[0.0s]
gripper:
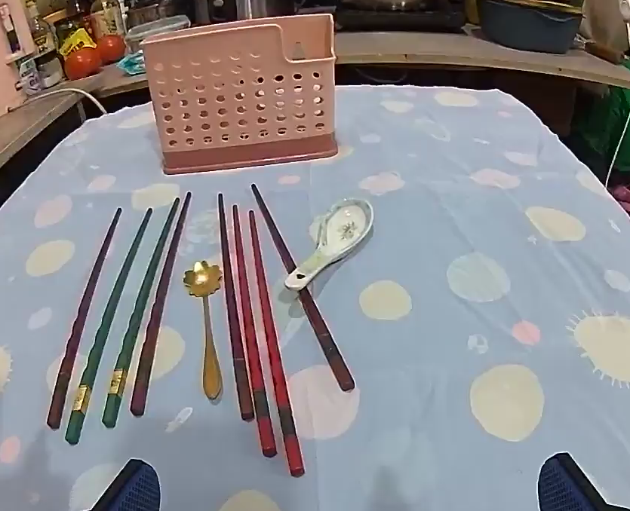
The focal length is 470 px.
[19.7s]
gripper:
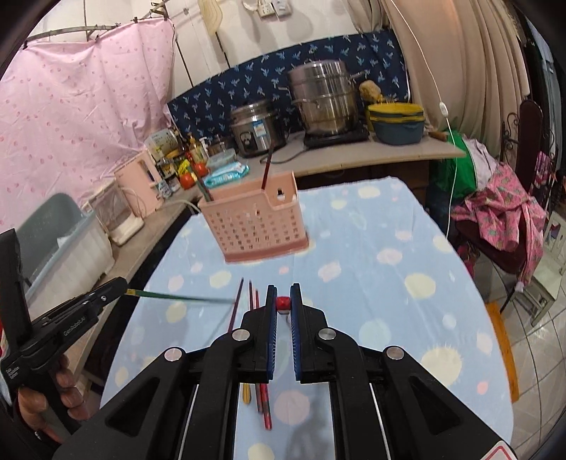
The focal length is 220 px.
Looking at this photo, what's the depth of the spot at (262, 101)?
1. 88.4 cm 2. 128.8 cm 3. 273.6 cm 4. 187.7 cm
1. 88.4 cm
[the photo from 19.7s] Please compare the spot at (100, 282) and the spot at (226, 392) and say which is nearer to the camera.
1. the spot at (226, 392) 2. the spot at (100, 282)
1. the spot at (226, 392)
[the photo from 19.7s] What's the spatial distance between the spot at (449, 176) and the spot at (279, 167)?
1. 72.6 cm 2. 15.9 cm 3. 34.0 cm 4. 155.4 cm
1. 72.6 cm
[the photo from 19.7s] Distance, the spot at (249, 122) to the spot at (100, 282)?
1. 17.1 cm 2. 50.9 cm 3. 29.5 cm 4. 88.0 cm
4. 88.0 cm
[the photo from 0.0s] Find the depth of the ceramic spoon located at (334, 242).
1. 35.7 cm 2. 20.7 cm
1. 35.7 cm
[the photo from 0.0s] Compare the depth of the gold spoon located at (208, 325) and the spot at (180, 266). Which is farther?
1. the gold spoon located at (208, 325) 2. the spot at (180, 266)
2. the spot at (180, 266)
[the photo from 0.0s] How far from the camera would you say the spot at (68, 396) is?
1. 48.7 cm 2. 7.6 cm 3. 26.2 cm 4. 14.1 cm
3. 26.2 cm
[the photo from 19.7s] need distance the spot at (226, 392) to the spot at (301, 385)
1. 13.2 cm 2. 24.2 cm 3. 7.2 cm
2. 24.2 cm
